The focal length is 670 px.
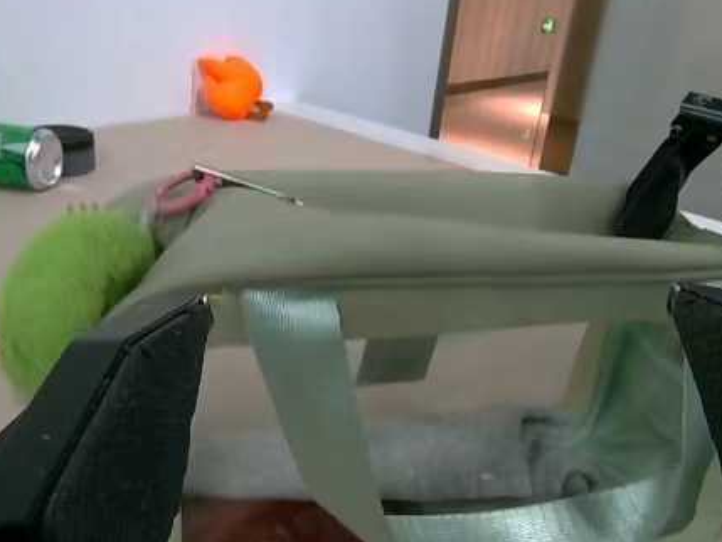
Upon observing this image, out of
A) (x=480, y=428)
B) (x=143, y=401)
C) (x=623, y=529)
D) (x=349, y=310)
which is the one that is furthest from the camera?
(x=480, y=428)

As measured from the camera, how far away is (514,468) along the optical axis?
0.835 feet

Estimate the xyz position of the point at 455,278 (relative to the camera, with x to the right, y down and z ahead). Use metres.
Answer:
(0.023, 0.002, 0.160)

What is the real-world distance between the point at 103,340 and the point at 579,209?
0.653ft

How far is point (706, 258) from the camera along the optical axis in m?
0.170

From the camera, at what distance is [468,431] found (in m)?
0.270

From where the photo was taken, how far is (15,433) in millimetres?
66

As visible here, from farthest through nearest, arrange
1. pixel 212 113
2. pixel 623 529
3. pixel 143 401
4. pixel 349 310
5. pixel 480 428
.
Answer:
pixel 212 113, pixel 480 428, pixel 623 529, pixel 349 310, pixel 143 401

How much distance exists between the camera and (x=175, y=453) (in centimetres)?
8.6

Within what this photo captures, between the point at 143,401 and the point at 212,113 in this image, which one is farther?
the point at 212,113

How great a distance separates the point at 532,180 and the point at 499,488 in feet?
0.384

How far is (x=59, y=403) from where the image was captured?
0.228 feet

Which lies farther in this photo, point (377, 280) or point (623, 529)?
point (623, 529)

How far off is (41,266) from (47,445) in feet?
0.360

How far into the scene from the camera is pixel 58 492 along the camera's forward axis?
6.0 centimetres

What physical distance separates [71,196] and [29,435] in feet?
1.855

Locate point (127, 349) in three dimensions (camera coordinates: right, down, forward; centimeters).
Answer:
(-2.7, 0.9, 7.8)

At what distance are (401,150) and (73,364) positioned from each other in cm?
77.9

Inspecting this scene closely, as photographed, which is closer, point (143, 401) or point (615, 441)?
point (143, 401)

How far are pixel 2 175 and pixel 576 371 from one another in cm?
50.4

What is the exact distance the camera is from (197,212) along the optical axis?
19.9cm

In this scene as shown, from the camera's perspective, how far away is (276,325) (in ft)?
0.472

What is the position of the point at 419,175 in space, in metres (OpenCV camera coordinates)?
(0.022, -0.034, 0.233)
